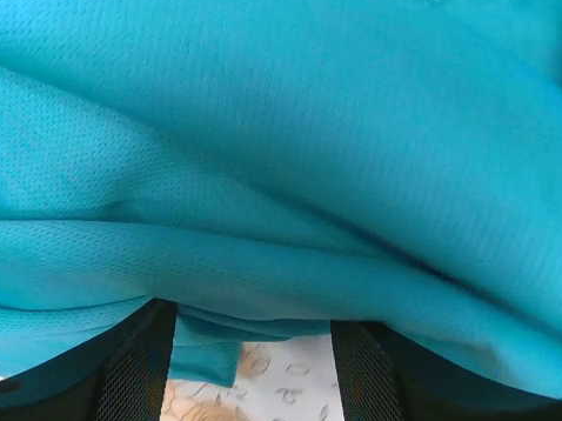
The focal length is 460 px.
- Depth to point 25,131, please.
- Roughly 116 mm.
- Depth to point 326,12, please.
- Roughly 102 mm.
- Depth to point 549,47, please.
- Roughly 120 mm.
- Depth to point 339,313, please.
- Roughly 111 mm.
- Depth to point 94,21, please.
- Roughly 99 mm.
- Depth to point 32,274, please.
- Roughly 123 mm.
